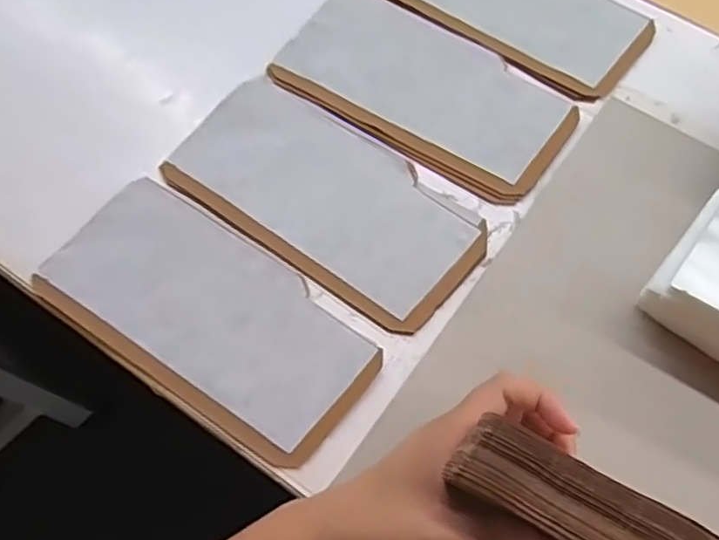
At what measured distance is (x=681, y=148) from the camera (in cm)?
45.7

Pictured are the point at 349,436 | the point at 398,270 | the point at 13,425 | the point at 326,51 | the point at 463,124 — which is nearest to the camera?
the point at 349,436

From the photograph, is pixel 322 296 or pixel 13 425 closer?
pixel 322 296

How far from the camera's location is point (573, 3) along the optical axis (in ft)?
1.730

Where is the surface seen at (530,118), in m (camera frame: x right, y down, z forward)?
(0.127, -0.110, 0.490)

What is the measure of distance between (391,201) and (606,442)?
221 mm

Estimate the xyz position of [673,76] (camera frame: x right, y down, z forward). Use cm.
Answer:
(23.7, -14.6, 48.4)

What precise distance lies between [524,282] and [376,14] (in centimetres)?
26.1

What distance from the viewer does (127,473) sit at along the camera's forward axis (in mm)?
1271

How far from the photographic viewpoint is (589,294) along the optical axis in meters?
0.418

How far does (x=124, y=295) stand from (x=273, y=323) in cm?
10.0

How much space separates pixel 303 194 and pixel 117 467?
94.4 cm

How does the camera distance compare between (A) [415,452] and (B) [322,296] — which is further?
(B) [322,296]

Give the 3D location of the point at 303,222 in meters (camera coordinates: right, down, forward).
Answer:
(-0.034, -0.030, 0.486)

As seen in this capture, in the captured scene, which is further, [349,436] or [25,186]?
[25,186]

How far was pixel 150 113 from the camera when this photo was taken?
1.814 ft

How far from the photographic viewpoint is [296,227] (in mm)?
487

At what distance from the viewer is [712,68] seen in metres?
0.482

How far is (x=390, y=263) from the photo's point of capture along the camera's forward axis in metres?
0.455

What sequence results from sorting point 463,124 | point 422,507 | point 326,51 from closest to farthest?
point 422,507
point 463,124
point 326,51

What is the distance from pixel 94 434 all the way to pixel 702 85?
110.3 cm

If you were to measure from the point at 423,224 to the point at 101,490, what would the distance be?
1.024 metres

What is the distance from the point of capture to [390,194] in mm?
482
